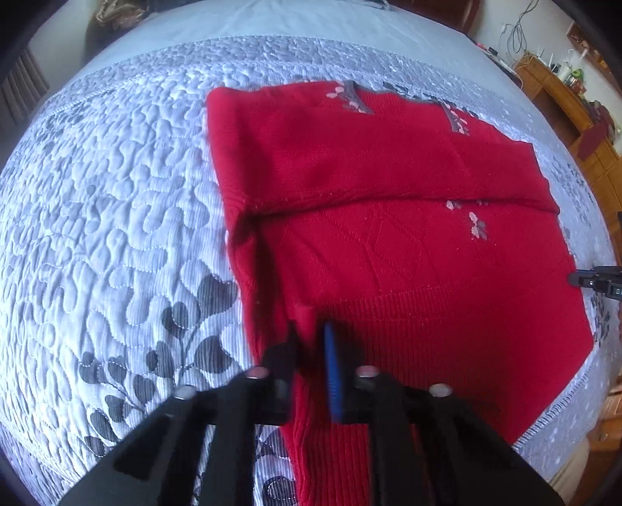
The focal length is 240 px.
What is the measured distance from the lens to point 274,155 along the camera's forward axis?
166mm

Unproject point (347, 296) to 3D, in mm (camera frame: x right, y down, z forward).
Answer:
(22, 18, 142)

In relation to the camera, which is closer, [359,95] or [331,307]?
[331,307]

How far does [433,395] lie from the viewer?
6.7cm

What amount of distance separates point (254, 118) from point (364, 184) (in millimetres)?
109

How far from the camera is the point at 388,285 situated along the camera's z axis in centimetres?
14.9

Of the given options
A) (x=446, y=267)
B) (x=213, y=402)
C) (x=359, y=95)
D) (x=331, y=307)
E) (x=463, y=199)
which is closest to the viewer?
(x=213, y=402)

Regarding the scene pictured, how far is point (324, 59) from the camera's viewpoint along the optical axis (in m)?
0.282

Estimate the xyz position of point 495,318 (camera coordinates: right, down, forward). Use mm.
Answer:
(153, 44, 152)

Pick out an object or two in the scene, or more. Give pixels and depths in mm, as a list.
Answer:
- red knitted sweater [389, 241]: 162 mm
- grey quilted bedspread [116, 194]: 150 mm

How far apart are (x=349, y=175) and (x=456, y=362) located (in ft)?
0.518

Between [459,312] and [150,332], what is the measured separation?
209mm

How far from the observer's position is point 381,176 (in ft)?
0.583

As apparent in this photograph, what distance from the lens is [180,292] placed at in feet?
0.437

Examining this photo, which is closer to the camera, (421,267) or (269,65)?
(421,267)

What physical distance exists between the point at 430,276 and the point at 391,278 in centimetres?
3.4

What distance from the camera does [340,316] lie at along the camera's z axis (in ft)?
0.448

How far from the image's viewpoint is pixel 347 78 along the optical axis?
0.267 meters
